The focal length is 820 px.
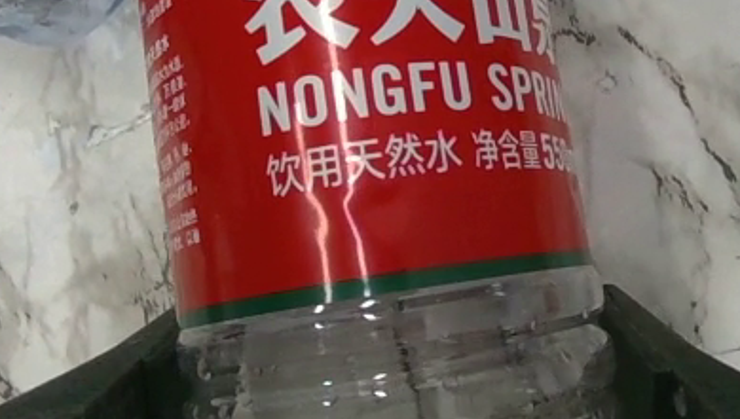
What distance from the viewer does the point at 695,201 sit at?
14.9 centimetres

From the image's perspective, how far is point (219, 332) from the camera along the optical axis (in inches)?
3.93

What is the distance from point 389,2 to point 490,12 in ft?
0.04

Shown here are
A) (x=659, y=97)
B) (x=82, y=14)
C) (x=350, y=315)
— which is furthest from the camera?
(x=82, y=14)

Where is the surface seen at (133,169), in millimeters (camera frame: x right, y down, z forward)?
(-46, -8, 168)

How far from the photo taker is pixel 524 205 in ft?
0.33

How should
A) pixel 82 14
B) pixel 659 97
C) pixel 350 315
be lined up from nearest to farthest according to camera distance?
pixel 350 315, pixel 659 97, pixel 82 14

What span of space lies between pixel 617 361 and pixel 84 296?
10.5cm

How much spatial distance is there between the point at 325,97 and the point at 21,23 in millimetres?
107

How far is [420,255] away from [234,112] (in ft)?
0.09

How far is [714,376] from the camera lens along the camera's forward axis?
9.4cm

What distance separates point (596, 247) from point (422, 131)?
0.226 feet

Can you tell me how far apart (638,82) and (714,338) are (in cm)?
5.0

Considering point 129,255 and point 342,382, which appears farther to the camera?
point 129,255

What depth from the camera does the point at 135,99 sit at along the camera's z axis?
0.17 m

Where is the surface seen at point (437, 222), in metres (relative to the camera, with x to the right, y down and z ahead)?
(0.008, 0.001, 0.094)

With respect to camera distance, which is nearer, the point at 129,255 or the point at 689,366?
the point at 689,366

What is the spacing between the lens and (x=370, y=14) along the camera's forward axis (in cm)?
9.6

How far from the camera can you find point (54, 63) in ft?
0.57

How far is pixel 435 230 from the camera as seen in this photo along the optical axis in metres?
0.09

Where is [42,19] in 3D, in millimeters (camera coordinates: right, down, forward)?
(-67, -39, 174)

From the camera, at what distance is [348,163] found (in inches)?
3.71
